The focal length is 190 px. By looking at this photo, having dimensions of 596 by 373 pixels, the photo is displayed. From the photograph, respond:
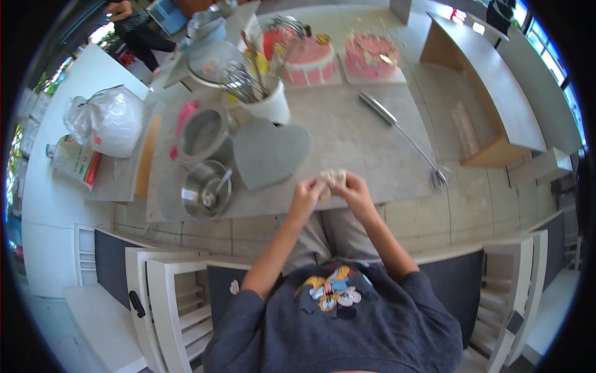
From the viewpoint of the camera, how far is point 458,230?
776mm

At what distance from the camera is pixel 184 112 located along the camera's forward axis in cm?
55.7

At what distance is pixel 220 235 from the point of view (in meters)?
1.010

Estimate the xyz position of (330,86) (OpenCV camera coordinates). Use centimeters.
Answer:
(10.0, -33.2, 52.8)

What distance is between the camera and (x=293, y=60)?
20.09 inches

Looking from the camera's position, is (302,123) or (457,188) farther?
(457,188)

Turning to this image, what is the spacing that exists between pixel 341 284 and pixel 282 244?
13.8cm

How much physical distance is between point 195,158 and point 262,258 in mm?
341

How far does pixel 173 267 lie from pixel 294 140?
53.7cm

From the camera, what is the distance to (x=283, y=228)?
363mm

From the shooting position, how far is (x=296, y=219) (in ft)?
1.169

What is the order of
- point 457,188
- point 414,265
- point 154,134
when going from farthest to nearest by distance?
1. point 457,188
2. point 154,134
3. point 414,265

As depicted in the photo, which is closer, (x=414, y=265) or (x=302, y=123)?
(x=414, y=265)

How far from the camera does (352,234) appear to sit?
0.466 metres

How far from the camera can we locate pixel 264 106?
40.9cm

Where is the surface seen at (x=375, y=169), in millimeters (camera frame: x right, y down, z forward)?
(195, -59, 453)

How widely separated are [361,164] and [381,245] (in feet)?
0.690

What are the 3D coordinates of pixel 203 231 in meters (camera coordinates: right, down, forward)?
(-0.576, 0.231, 1.032)

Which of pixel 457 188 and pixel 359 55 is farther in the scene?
pixel 457 188

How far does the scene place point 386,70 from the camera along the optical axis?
17.57 inches

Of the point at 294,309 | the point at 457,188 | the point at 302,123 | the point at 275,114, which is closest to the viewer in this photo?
the point at 294,309

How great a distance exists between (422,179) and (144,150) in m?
1.079

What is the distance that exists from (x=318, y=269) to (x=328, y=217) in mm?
147
